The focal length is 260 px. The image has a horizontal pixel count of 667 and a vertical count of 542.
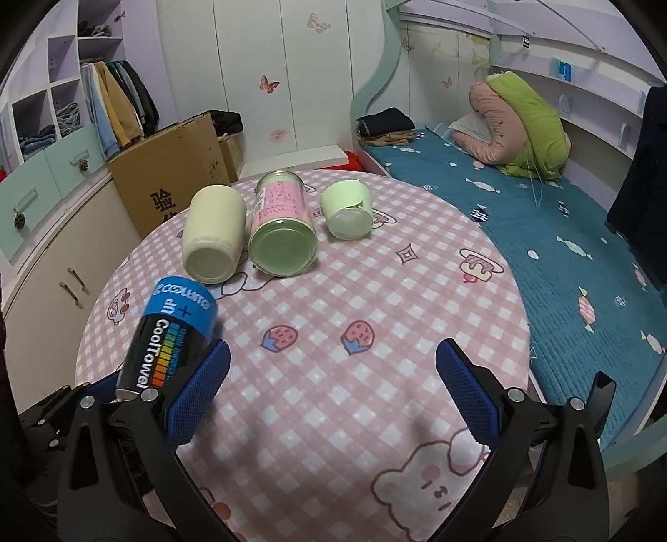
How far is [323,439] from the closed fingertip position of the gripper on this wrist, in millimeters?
82

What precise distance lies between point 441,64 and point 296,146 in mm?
1215

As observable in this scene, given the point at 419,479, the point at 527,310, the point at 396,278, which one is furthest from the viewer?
the point at 527,310

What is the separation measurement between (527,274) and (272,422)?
740mm

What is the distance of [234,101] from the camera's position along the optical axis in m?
1.258

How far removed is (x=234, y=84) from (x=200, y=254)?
5.039ft

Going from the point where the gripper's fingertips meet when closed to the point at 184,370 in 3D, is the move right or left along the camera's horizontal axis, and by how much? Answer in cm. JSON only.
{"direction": "left", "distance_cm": 5.8}

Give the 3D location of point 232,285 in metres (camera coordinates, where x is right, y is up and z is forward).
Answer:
(-0.110, -0.019, 0.265)

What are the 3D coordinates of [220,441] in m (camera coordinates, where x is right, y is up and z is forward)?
(-0.085, -0.129, 0.145)

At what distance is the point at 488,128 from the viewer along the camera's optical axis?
1.075 metres

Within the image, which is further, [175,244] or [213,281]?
[175,244]

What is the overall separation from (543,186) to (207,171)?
1.621 meters

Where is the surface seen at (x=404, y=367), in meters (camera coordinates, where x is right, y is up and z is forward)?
(0.054, -0.075, 0.179)

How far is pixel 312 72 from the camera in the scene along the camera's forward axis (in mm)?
1235

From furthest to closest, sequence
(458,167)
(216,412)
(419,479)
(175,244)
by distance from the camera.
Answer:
(458,167) → (175,244) → (216,412) → (419,479)

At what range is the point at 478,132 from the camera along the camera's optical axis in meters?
1.153

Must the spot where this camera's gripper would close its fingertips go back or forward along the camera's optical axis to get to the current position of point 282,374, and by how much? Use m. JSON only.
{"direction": "forward", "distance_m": 0.057}

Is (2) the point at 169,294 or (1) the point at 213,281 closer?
(2) the point at 169,294

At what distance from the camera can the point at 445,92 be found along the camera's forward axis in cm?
139.4

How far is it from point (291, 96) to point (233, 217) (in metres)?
1.475

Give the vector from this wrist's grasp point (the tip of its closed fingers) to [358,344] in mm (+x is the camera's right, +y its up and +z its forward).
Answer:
(19, -25, 71)

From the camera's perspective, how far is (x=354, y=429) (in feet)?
0.491

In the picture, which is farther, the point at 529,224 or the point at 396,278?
the point at 529,224

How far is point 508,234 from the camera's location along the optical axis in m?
0.713

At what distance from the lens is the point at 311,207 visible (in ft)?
1.195

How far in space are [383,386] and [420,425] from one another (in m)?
0.041

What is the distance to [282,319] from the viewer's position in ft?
0.743
